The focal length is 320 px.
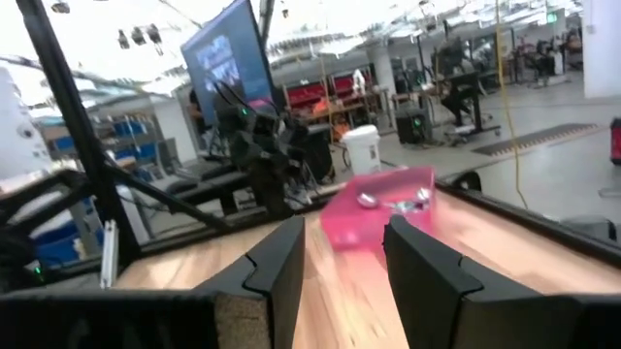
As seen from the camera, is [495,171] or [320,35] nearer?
[495,171]

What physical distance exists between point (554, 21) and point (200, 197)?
564.1cm

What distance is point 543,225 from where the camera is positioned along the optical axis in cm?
42.5

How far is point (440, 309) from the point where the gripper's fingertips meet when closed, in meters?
0.047

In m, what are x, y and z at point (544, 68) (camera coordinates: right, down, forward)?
(3.473, -1.633, 4.676)

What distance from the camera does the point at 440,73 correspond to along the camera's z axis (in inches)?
181.67

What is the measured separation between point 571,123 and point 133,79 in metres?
5.482

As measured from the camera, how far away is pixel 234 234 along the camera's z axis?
729 mm

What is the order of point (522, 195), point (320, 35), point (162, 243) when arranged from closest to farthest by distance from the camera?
point (162, 243)
point (522, 195)
point (320, 35)

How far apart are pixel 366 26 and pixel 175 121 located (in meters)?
3.049

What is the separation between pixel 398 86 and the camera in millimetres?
4865

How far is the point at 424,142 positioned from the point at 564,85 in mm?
2412

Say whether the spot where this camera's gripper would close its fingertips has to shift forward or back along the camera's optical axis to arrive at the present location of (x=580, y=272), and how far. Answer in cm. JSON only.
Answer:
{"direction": "forward", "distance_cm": 22.8}

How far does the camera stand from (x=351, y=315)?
0.360 m

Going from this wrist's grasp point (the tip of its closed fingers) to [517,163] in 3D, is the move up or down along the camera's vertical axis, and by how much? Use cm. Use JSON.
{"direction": "up", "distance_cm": 14.4}

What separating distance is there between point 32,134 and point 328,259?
11.510ft

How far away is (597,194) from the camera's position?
82.39 inches

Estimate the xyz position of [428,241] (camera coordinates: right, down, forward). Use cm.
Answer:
(3.0, 1.7, 8.2)

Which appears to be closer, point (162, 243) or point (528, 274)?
point (528, 274)

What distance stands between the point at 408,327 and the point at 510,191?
2745 millimetres

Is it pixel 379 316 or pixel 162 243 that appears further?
pixel 162 243

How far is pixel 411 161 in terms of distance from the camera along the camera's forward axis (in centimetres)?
371.8

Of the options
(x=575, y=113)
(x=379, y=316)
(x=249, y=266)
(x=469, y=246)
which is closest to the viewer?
(x=249, y=266)

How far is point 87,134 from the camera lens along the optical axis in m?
0.644

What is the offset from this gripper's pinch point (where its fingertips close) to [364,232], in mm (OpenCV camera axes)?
(72, 73, 409)

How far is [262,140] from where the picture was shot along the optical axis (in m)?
0.608

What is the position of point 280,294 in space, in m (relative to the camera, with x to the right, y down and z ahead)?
(-0.007, 0.026, 0.069)
